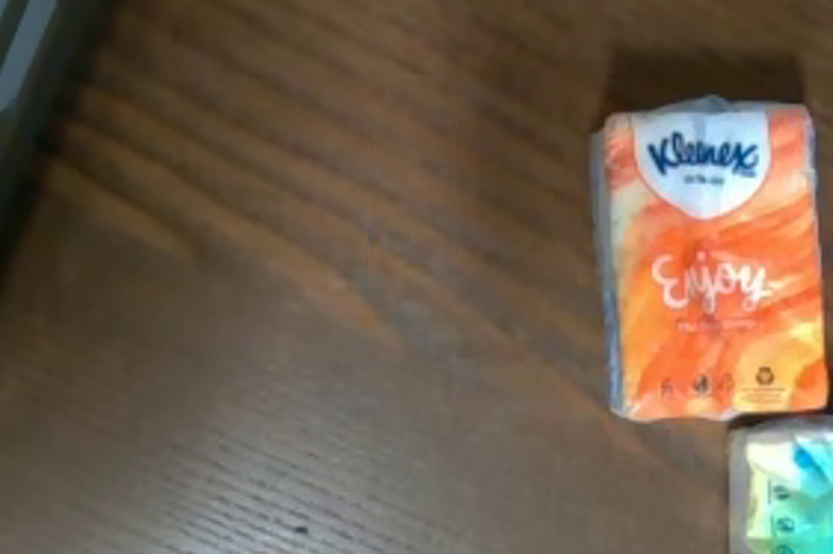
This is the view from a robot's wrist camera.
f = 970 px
| the orange Kleenex pack seen at (707, 164) overall length | 7.5 cm |
| required jaw opening for the orange Kleenex pack seen at (707, 164) | 5.3 cm |
